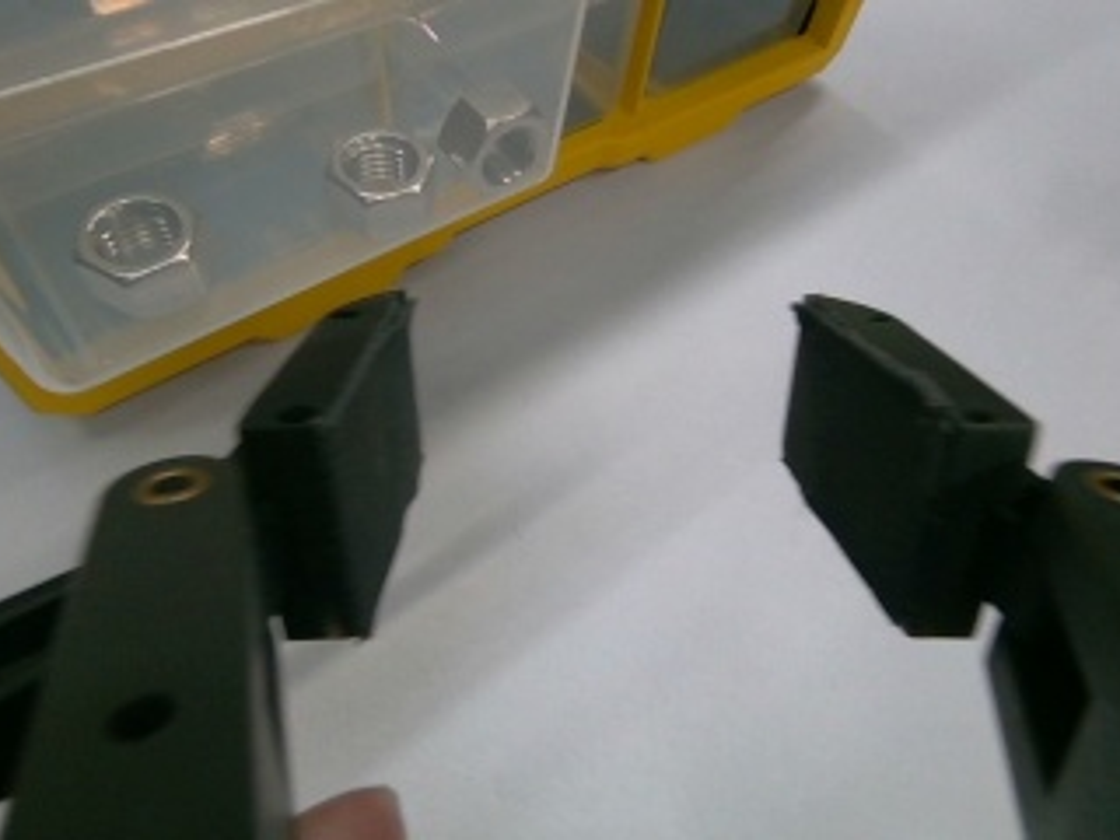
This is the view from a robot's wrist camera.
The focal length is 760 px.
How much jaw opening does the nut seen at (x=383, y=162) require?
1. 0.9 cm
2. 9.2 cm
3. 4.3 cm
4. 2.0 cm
4
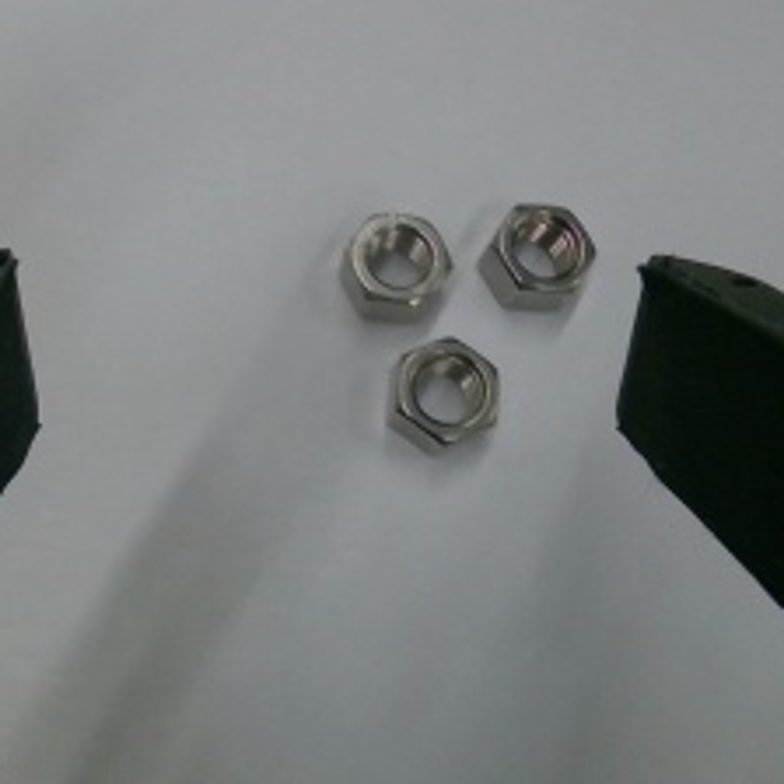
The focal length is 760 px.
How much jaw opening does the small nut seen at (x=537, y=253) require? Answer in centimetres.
2.0 cm.
